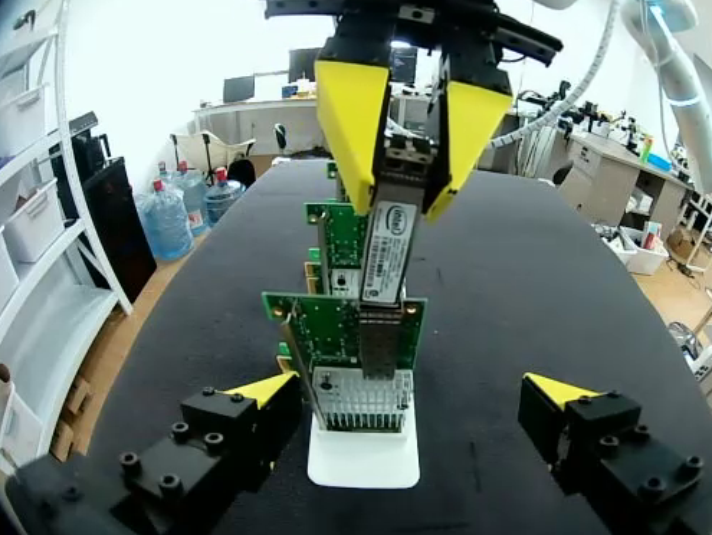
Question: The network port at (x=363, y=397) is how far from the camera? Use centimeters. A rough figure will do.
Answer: 16

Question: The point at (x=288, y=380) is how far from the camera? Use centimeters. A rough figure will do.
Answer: 10

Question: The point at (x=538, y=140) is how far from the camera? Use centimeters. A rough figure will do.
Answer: 196

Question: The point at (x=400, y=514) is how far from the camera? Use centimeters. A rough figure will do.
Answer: 16

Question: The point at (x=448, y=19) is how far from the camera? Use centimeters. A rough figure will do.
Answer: 11

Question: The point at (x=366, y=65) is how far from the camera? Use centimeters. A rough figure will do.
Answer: 10

